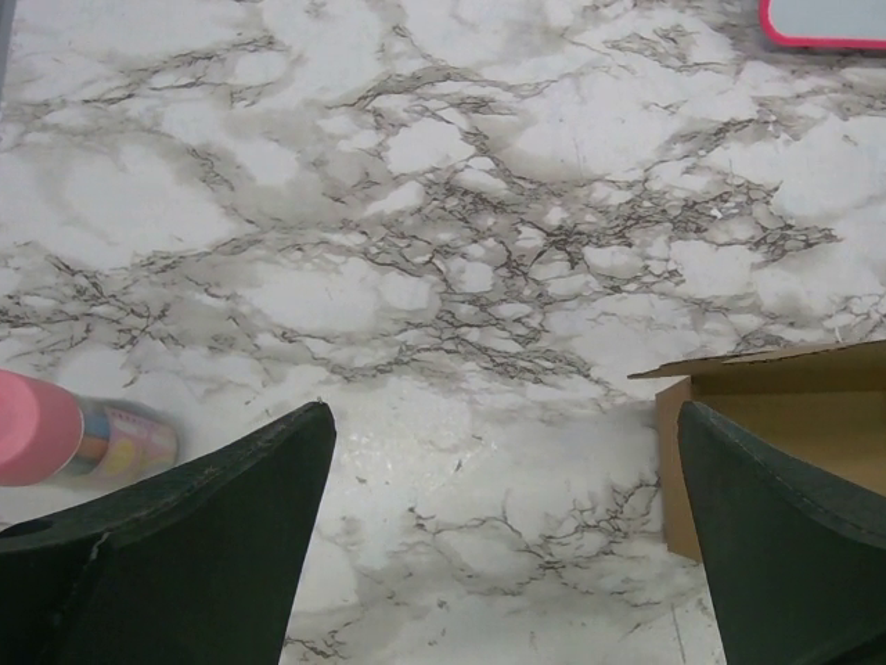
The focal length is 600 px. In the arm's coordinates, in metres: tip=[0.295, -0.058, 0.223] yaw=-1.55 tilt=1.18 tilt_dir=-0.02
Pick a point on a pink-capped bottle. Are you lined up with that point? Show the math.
Pink-capped bottle: at (28, 435)
Where the gripper would land if lowered vertically: (480, 481)
Error right in the image ≈ -0.168 m
Error up in the image ≈ 0.006 m
Image right, in the arm's axes = (cos(yaw), sin(yaw)) = (cos(-1.55), sin(-1.55)) = (0.021, -1.000)
Image up, in the arm's axes = (-sin(yaw), cos(yaw)) = (1.000, 0.021)
Move = error right * image right + error up * image up = -0.168 * (0.021, -1.000) + 0.006 * (1.000, 0.021) = (0.002, 0.168) m
New position = tip + move = (0.295, -0.058) + (0.002, 0.168) = (0.297, 0.110) m
Length of the move = sqrt(0.002^2 + 0.168^2) = 0.168 m
Lined up (within 0.02 m)? 0.168 >= 0.02, so no
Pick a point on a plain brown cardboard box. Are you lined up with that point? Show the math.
Plain brown cardboard box: at (871, 408)
Where the gripper would land if lowered vertically: (480, 481)
Error right in the image ≈ 0.246 m
Error up in the image ≈ 0.044 m
Image right, in the arm's axes = (cos(yaw), sin(yaw)) = (cos(-1.55), sin(-1.55)) = (0.021, -1.000)
Image up, in the arm's axes = (-sin(yaw), cos(yaw)) = (1.000, 0.021)
Move = error right * image right + error up * image up = 0.246 * (0.021, -1.000) + 0.044 * (1.000, 0.021) = (0.049, -0.245) m
New position = tip + move = (0.295, -0.058) + (0.049, -0.245) = (0.344, -0.303) m
Length of the move = sqrt(0.049^2 + (-0.245)^2) = 0.250 m
Lined up (within 0.02 m)? 0.250 >= 0.02, so no
